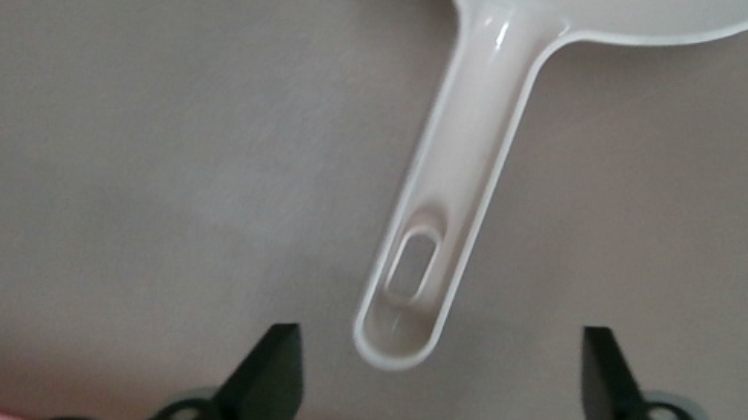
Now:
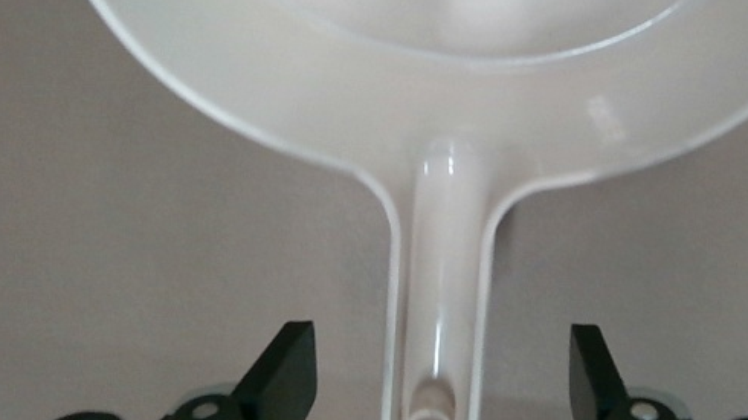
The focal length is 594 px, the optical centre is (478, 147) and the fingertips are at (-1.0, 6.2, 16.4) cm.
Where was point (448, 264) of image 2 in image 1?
[483, 103]
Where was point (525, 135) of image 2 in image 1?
[574, 2]
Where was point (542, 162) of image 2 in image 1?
[592, 22]
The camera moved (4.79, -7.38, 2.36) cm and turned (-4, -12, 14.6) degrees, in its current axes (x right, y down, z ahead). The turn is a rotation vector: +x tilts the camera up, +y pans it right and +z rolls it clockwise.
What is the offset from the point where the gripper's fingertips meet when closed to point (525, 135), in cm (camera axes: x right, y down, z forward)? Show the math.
Match in image 1: (574, 2)
Lens distortion: small
With the camera's turn undone = (574, 2) rotated by (4, 12, -14.6) degrees = (661, -89)
Disparity in y = -89 − 135 = -224 px
Pixels from centre = -89 − 147 = -236 px
Depth = (focal length × move down − pixels from centre × move ahead) / disparity = (594 × (-7.38) − (-236) × 2.36) / (-224) = (-4383.72 − (-556.96)) / (-224) = -3826.76 / (-224) = 17.1 cm
Right of the camera = (x − centre x) × depth / focal length = (525 − 478) × 17.1 / 594 = 1.4 cm
Down from the camera = (y − centre y) × depth / focal length = (135 − 147) × 17.1 / 594 = -0.3 cm
From the fingertips = (right, down, depth) − fingertips = (1.4, -0.3, 17.1) − (-1.0, 6.2, 16.4) = (2.4, -6.5, 0.7) cm
Between the fingers? no
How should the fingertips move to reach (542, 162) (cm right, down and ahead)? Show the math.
Match in image 1: (592, 22)
Lens distortion: small
With the camera's turn undone = (592, 22) rotated by (4, 12, -14.6) degrees = (686, -74)
Disparity in y = -74 − 162 = -236 px
Pixels from centre = -74 − 147 = -221 px
Depth = (focal length × move down − pixels from centre × move ahead) / disparity = (594 × (-7.38) − (-221) × 2.36) / (-236) = (-4383.72 − (-521.56)) / (-236) = -3862.16 / (-236) = 16.4 cm
Right of the camera = (x − centre x) × depth / focal length = (542 − 478) × 16.4 / 594 = 1.8 cm
Down from the camera = (y − centre y) × depth / focal length = (162 − 147) × 16.4 / 594 = 0.4 cm
From the fingertips = (right, down, depth) − fingertips = (1.8, 0.4, 16.4) − (-1.0, 6.2, 16.4) = (2.8, -5.8, 0.0) cm
Between the fingers? no
